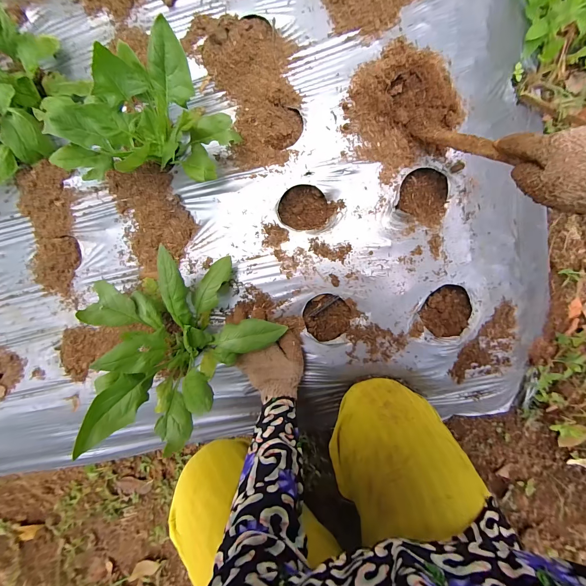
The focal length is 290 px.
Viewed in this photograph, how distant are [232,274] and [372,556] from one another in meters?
0.383

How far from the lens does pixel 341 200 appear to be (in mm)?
474

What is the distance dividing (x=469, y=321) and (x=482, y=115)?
33.4 centimetres

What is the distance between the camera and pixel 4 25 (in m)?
0.449

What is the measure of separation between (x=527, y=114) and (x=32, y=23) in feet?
3.001

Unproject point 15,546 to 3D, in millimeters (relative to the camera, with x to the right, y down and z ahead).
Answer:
(-721, 661, 767)

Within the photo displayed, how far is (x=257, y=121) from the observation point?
469 millimetres

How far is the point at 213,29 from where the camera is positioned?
1.546 feet

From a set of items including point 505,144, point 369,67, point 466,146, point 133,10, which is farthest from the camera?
point 133,10

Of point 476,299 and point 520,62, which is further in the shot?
point 520,62

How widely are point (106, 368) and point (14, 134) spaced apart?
0.444 meters

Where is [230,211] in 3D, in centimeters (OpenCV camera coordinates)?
(-10.5, -13.6, 49.4)

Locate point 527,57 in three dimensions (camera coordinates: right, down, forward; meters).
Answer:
(0.418, -0.420, 0.527)

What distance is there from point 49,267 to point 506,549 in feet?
2.381

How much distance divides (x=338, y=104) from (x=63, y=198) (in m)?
0.509

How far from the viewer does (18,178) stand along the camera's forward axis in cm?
53.3

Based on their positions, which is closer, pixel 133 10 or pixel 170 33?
pixel 170 33

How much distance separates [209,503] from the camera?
38.1 cm

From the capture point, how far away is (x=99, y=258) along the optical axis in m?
0.532

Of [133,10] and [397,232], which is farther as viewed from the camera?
[133,10]

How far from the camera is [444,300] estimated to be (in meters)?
0.481

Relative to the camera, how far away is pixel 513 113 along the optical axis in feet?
1.692

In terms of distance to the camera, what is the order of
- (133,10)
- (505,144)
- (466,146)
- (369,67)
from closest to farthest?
(505,144), (466,146), (369,67), (133,10)
